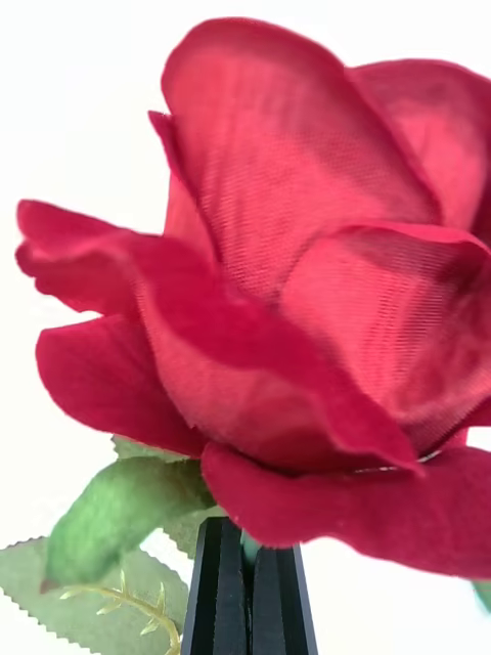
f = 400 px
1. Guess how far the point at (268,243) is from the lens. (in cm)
10.6 cm
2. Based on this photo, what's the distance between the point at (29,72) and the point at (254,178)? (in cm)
15.2 cm
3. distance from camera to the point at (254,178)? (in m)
0.107 m
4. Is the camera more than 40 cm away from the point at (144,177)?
No
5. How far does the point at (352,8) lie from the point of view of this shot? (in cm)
18.9 cm
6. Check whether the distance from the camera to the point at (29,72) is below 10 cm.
No
